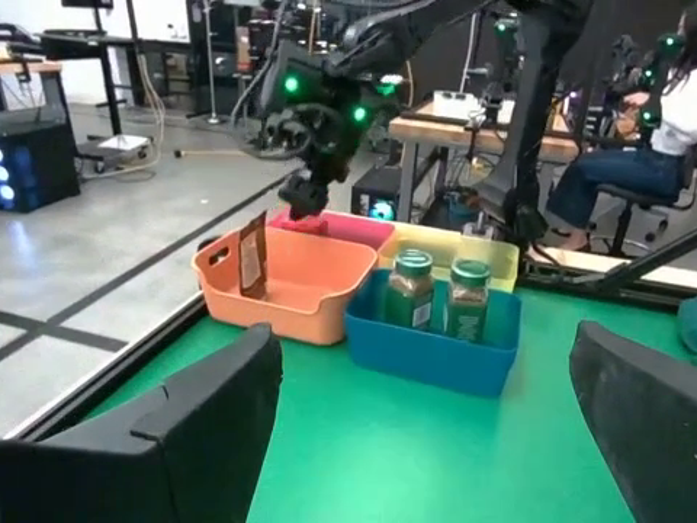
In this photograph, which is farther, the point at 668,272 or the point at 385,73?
the point at 668,272

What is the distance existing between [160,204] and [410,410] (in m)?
3.480

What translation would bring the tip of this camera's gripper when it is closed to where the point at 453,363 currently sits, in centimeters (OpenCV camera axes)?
(9.5, 8.9, 38.5)

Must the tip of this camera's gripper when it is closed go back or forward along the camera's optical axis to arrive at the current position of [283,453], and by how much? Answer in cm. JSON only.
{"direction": "forward", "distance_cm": 32.1}

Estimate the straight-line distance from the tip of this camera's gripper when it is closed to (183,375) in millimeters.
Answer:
54

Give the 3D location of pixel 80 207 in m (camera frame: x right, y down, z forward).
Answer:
(-1.912, -0.389, 3.493)

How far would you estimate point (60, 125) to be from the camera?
3408mm

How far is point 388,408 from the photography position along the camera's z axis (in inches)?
19.08

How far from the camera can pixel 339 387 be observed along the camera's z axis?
51.4cm

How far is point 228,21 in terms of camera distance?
16.063 feet

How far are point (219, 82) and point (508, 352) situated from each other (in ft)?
18.996

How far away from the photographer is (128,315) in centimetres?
224.1

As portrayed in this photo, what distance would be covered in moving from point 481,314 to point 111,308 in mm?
2174

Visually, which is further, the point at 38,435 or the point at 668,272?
the point at 668,272

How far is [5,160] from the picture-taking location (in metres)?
3.201

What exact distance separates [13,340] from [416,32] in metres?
2.194

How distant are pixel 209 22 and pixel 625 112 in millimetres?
4178

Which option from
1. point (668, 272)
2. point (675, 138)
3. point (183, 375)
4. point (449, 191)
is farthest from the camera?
point (449, 191)

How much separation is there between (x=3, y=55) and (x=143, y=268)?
1.954m

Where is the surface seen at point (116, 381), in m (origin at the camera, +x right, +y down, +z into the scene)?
(-0.235, 0.122, 0.492)

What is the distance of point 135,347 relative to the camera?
1.733ft

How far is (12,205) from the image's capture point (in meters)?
3.331

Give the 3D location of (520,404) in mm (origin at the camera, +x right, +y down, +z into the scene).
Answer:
(186, 155, 493)

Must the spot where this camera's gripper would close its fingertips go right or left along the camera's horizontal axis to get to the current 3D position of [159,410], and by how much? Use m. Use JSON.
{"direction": "left", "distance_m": 0.044}

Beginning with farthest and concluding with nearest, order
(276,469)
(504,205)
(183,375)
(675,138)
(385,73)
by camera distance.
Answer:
(675,138), (504,205), (385,73), (276,469), (183,375)

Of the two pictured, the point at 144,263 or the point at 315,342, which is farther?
the point at 144,263

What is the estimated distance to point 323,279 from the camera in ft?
2.232
